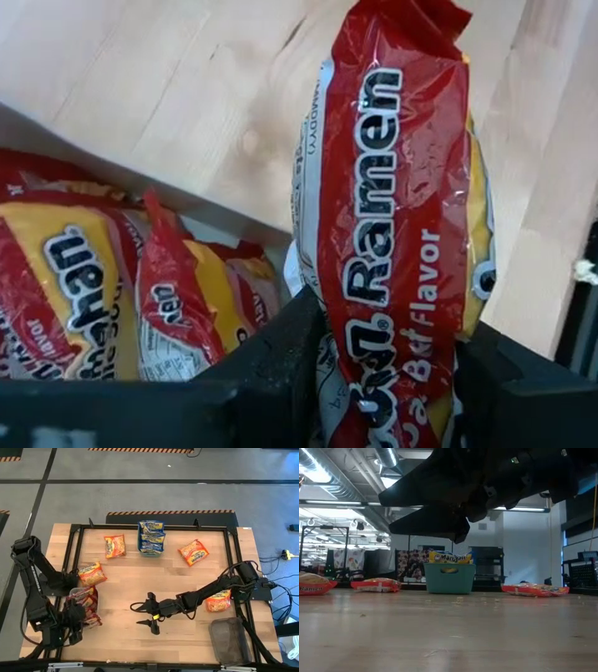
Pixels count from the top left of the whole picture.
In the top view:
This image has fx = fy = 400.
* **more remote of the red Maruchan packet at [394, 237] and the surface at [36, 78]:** The surface at [36, 78]
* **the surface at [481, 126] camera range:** 27.8cm
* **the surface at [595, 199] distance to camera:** 28.1cm
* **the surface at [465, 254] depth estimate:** 6.8cm
